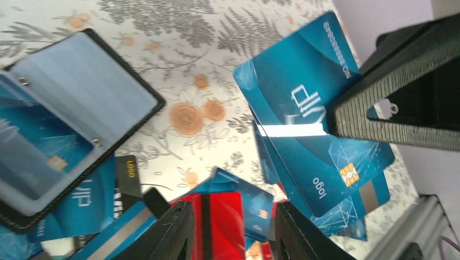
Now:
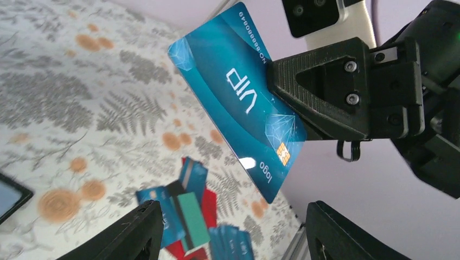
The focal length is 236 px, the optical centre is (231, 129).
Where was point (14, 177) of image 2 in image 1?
[150, 84]
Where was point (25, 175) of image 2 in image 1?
[159, 83]
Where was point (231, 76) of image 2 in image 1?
moved
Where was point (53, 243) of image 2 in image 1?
[182, 153]
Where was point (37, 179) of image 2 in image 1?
[168, 89]
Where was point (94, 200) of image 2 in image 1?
[215, 120]
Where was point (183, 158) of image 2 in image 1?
hidden
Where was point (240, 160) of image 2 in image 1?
moved
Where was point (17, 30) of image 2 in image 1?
out of view
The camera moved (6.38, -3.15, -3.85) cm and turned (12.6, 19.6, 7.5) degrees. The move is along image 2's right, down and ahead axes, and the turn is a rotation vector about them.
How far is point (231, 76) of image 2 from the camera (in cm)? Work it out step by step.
In image 1: it moved, so can't triangulate
Depth by eye ~ 10.3 cm
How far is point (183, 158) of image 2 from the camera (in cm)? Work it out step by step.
In image 1: hidden, so can't triangulate
Depth by eye ~ 45.3 cm
